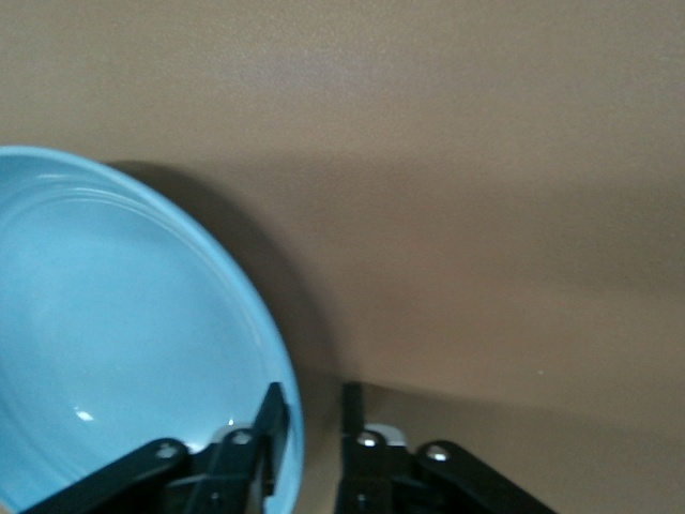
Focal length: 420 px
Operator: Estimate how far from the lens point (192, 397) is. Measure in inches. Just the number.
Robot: 7.2
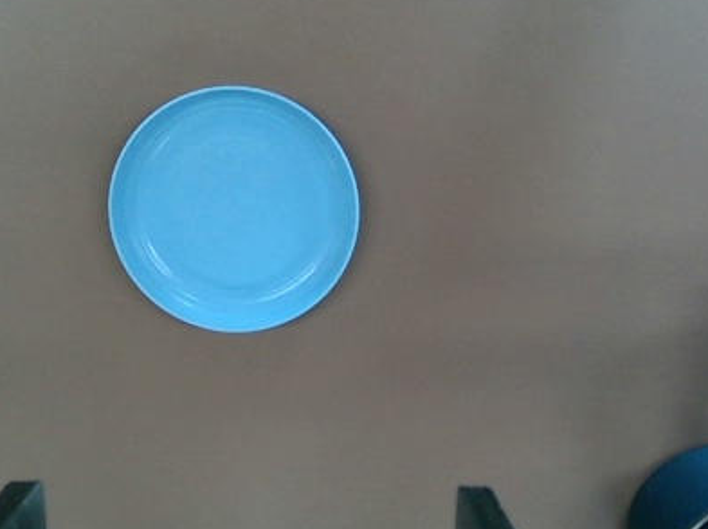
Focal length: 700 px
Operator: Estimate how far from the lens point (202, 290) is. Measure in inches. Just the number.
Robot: 22.9
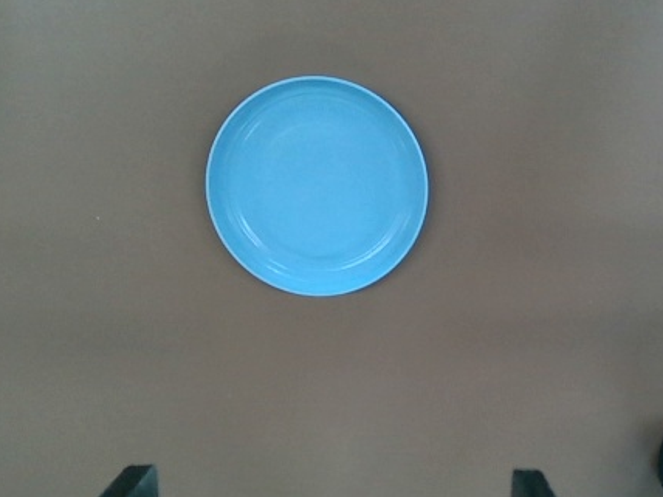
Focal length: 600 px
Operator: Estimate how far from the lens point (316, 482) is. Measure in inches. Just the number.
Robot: 25.7
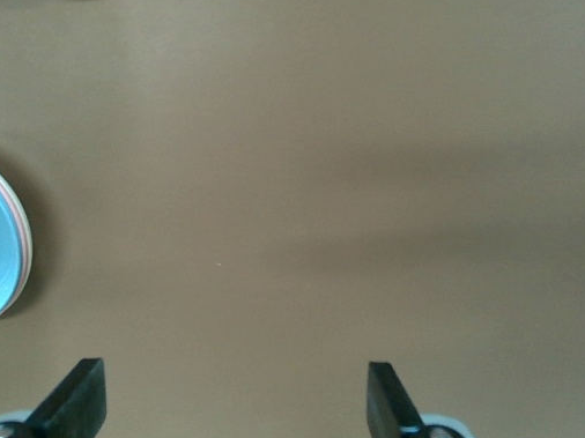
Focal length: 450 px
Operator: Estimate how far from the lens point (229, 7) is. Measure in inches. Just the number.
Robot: 14.8
